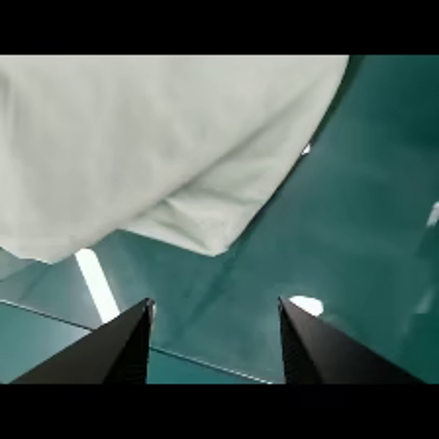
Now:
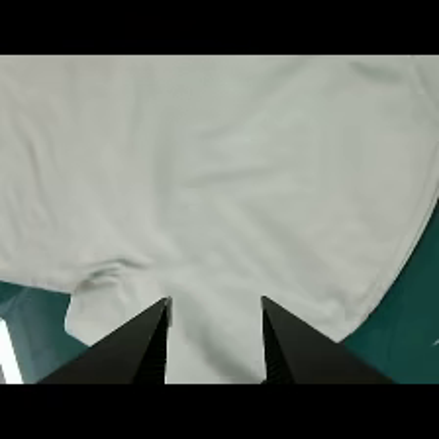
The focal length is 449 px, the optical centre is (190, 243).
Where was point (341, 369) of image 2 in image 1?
on the gripper
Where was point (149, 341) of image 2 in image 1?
on the gripper
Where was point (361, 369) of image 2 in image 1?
on the gripper
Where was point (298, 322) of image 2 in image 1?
on the gripper
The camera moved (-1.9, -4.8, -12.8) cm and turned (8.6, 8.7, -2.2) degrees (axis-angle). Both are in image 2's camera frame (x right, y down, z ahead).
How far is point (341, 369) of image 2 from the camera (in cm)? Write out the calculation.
Same point in image 1: it moves with the camera, so can't triangulate
Depth: about 10.7 cm
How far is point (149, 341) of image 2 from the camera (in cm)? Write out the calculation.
Same point in image 1: it moves with the camera, so can't triangulate
Depth: about 13.3 cm
